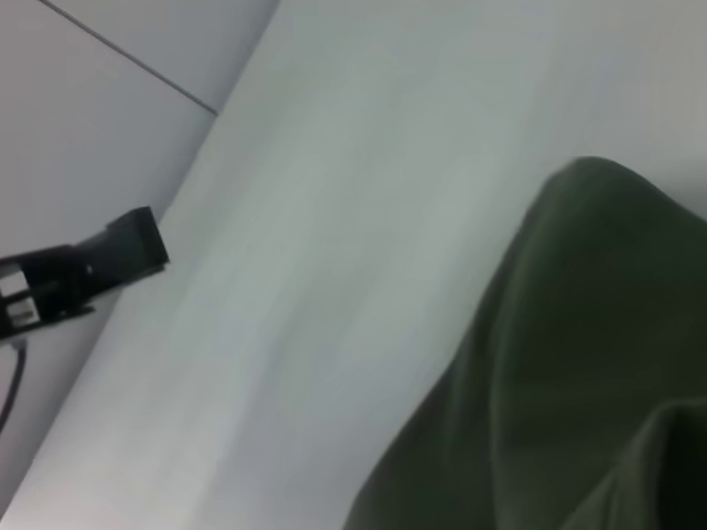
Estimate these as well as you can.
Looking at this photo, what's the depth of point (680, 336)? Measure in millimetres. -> It's 320 millimetres away.
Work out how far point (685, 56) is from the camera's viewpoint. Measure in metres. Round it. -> Around 0.40 metres.
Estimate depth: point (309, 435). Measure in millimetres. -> It's 495 millimetres away.
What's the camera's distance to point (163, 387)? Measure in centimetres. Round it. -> It's 67 centimetres away.
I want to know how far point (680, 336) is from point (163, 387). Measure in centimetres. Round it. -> Roughly 43 centimetres in a straight line.
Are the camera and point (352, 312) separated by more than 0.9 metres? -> no
